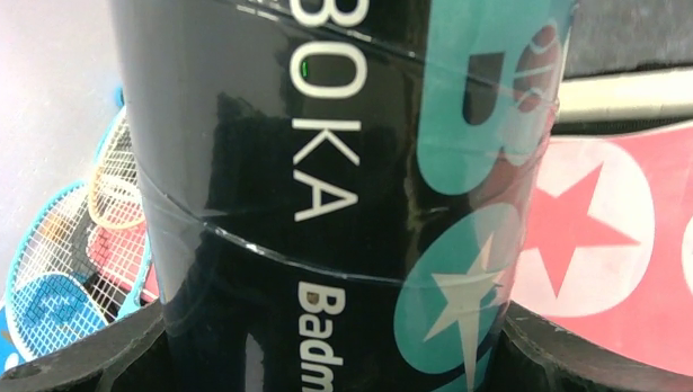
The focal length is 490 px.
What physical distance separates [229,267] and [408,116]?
33 mm

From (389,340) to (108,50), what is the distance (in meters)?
0.672

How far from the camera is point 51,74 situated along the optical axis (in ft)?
1.905

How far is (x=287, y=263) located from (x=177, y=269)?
0.85 inches

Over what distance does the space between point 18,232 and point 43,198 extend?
4.9 centimetres

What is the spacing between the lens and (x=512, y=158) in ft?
0.222

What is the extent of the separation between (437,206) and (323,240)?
0.016 m

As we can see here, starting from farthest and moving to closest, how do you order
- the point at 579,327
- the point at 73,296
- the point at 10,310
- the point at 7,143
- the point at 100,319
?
the point at 7,143
the point at 10,310
the point at 73,296
the point at 100,319
the point at 579,327

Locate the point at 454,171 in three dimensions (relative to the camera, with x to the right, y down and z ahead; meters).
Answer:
(0.014, -0.003, 0.063)

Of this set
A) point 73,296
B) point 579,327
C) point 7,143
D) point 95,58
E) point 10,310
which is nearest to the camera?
point 579,327

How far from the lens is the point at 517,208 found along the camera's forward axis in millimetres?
75

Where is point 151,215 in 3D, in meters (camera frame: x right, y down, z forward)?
(-0.031, 0.003, 0.078)

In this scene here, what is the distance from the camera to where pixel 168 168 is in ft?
0.225

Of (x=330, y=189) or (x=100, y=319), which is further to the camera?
(x=100, y=319)

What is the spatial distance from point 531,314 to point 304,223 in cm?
6.3

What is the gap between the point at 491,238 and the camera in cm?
7.2

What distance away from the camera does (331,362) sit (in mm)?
72

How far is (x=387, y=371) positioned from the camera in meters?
0.073

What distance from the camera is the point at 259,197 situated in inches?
2.49

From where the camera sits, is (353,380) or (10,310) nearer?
(353,380)

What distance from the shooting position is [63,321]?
458 millimetres

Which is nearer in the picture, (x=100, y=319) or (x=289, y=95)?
(x=289, y=95)

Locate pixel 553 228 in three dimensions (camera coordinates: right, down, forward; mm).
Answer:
(115, 18, 271)
